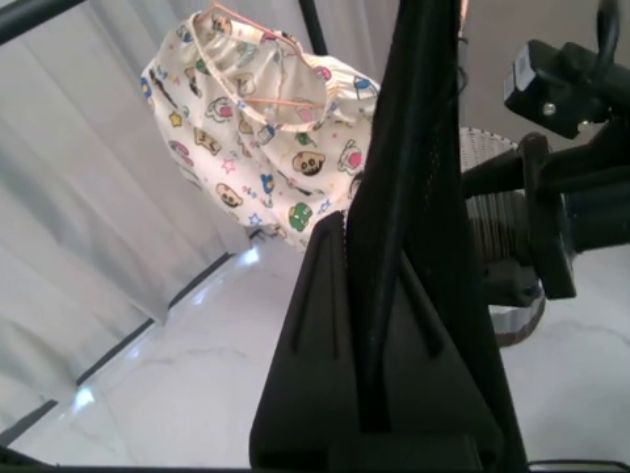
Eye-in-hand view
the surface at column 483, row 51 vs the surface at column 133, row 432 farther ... The surface at column 483, row 51.
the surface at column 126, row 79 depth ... 1.21 metres.
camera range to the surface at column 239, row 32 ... 0.55 metres.
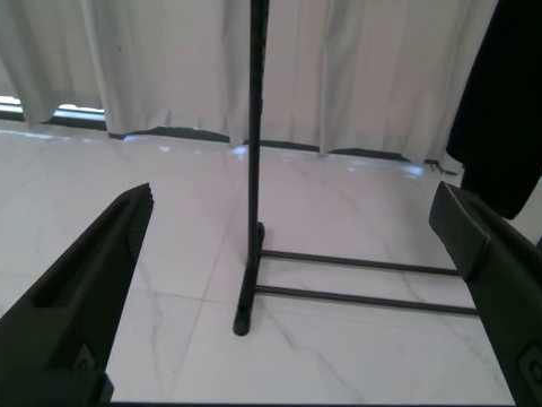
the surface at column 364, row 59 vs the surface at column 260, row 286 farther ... The surface at column 364, row 59.
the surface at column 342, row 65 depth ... 1.50 metres.
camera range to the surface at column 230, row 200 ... 1.36 metres.
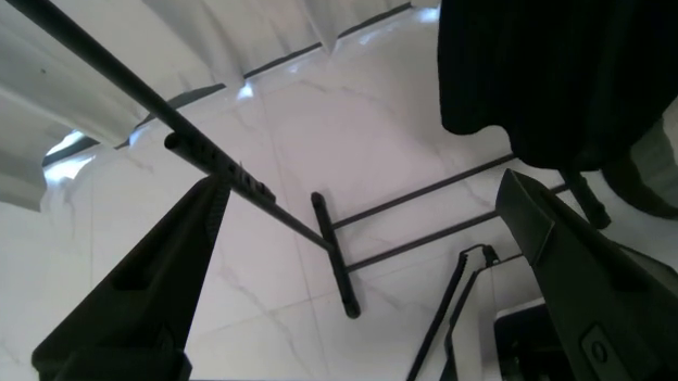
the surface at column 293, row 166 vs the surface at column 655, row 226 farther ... The surface at column 293, row 166.
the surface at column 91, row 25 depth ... 1.08 metres.
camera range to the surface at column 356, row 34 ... 1.37 metres.
